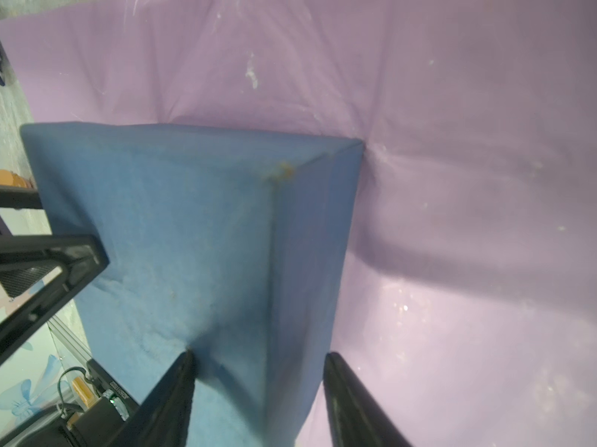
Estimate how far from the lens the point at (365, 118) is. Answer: 10.7 centimetres
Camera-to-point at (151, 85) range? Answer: 14.9 centimetres
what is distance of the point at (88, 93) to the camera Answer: 17.9 centimetres
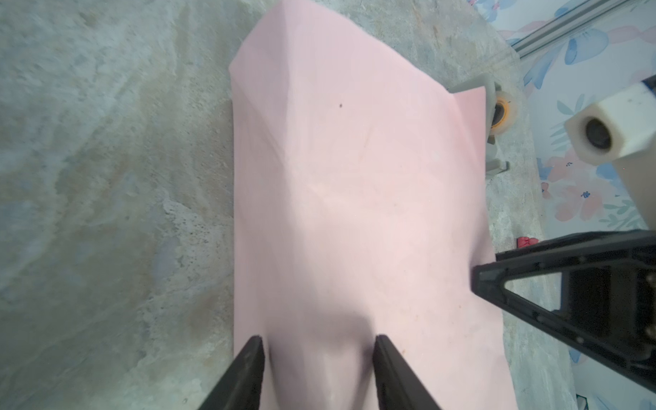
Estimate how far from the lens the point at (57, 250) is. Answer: 9.9 centimetres
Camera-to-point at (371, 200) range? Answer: 9.9 centimetres
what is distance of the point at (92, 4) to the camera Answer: 11.9 centimetres
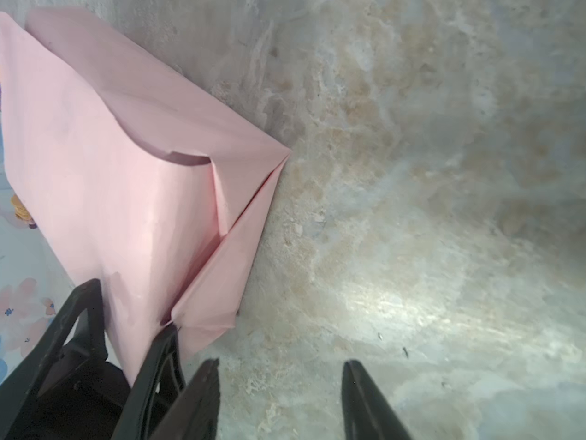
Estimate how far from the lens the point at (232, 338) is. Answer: 24.4 centimetres
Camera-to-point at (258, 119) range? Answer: 17.5 centimetres
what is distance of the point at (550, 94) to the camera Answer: 10.1 centimetres
